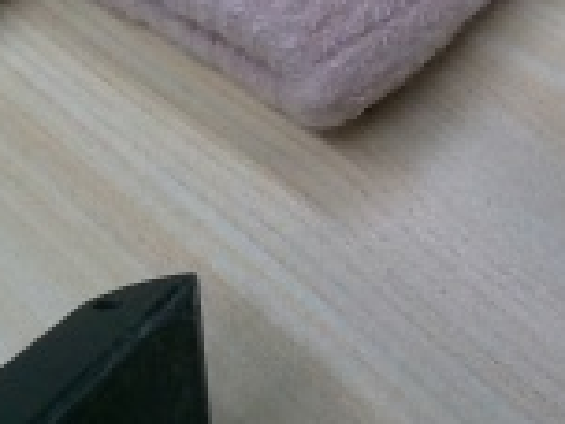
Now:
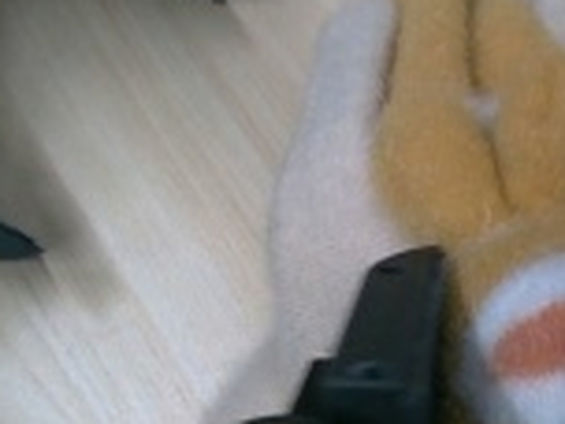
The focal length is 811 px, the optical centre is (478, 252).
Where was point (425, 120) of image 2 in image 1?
out of view
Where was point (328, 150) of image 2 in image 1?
out of view
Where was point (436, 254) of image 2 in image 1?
out of view
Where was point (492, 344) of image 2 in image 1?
out of view
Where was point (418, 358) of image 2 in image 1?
on the gripper
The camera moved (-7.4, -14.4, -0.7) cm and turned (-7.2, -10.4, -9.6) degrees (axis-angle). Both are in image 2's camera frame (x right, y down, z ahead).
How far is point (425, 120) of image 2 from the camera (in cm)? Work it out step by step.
Same point in image 1: out of view, so can't triangulate
Depth by eye ≈ 14.1 cm
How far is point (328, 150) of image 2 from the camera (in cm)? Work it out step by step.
Same point in image 1: out of view, so can't triangulate
Depth by eye ≈ 16.1 cm
